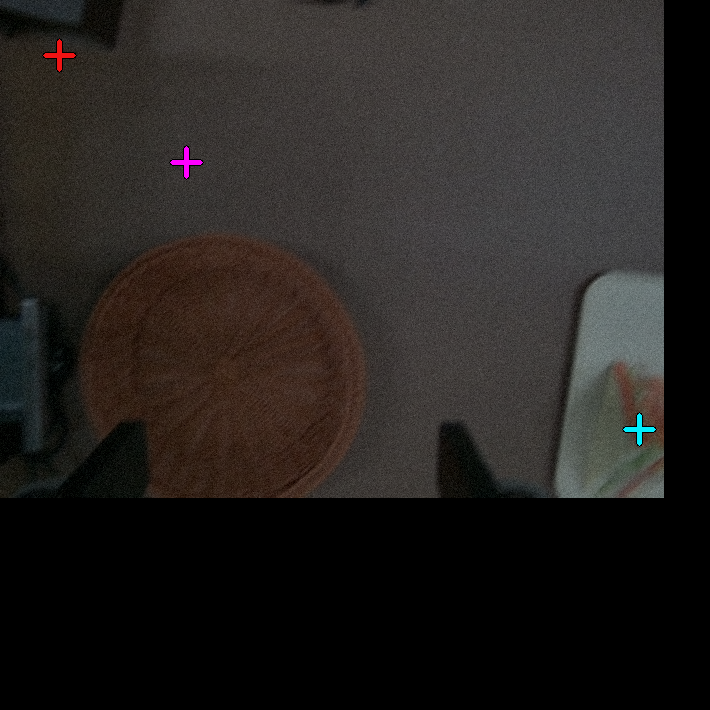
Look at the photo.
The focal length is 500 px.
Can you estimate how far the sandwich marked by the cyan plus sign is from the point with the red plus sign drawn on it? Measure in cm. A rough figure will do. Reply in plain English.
Taking depth into account, the point with the red plus sign drawn on it and the sandwich marked by the cyan plus sign are 70 cm apart.
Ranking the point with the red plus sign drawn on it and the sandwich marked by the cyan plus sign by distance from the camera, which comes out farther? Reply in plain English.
Between the point with the red plus sign drawn on it and the sandwich marked by the cyan plus sign, the greater distance from the camera belongs to the point with the red plus sign drawn on it.
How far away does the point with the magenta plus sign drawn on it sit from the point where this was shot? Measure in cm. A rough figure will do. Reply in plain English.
The range from the camera to the point with the magenta plus sign drawn on it is 54 cm.
